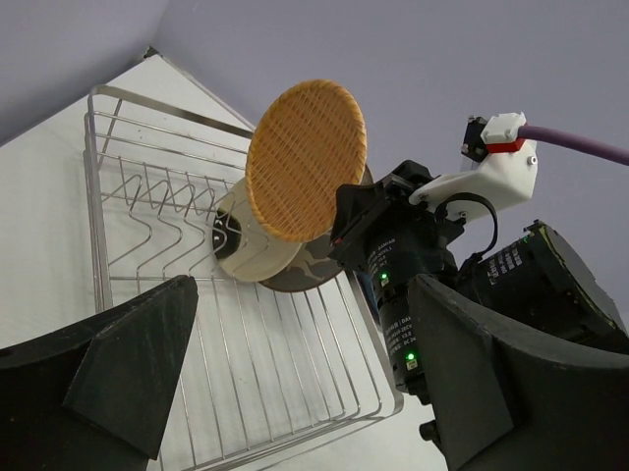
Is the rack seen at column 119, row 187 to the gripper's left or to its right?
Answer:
Left
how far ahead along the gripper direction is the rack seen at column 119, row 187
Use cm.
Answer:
26.2 centimeters
